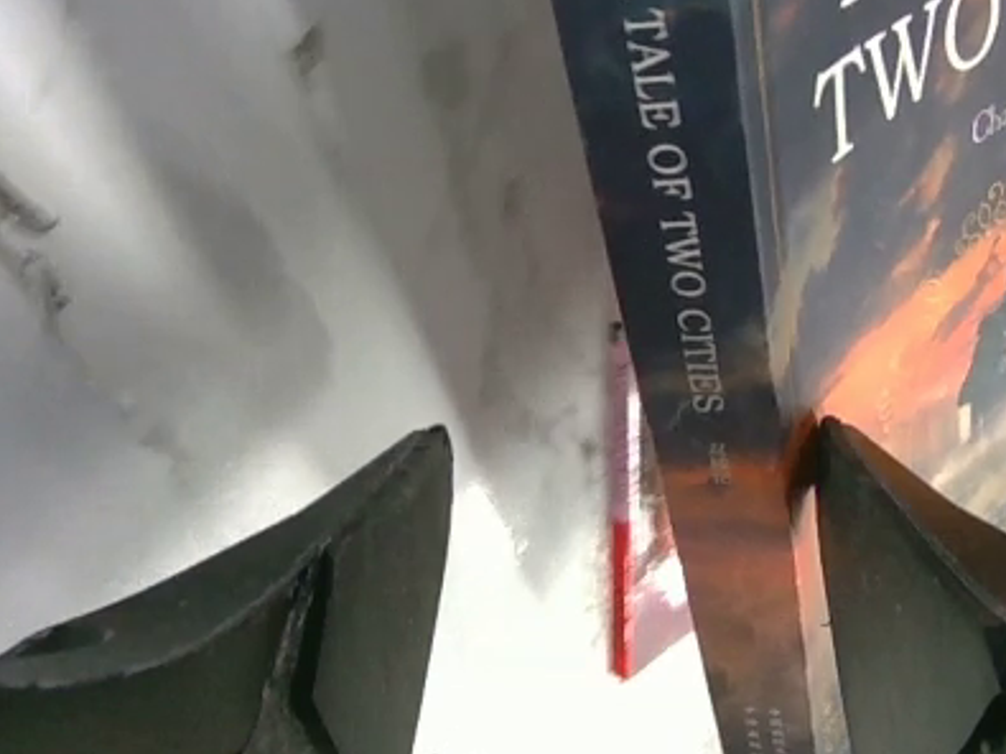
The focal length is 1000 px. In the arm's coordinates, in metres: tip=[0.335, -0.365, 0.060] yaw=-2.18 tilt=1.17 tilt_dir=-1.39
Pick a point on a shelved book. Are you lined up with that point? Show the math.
Shelved book: at (890, 85)
Going straight down, the gripper lands at: (629, 449)
Gap right in the image ~ 0.007 m
Gap up in the image ~ 0.053 m
Image right, in the arm's axes = (cos(yaw), sin(yaw)) = (cos(-2.18), sin(-2.18)) = (-0.572, -0.820)
Image up, in the arm's axes = (-sin(yaw), cos(yaw)) = (0.820, -0.572)
Move = gap right * image right + gap up * image up = 0.007 * (-0.572, -0.820) + 0.053 * (0.820, -0.572) = (0.039, -0.036) m
New position = tip + move = (0.335, -0.365) + (0.039, -0.036) = (0.374, -0.401) m
Distance to move = sqrt(0.039**2 + (-0.036)**2) = 0.053 m
Lined up (within 0.02 m)? 0.053 >= 0.02, so no
